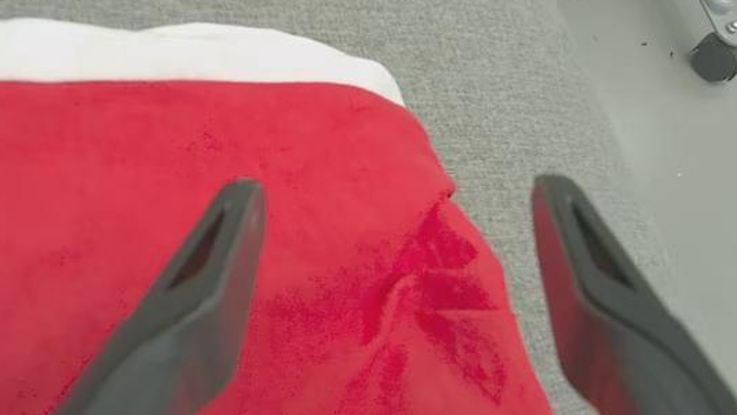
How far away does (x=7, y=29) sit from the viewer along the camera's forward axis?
0.169m

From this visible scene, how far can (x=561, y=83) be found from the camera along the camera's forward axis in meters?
0.251

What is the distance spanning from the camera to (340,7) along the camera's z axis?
0.219 m

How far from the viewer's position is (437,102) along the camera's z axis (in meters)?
0.218

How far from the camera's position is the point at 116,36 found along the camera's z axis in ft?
0.585
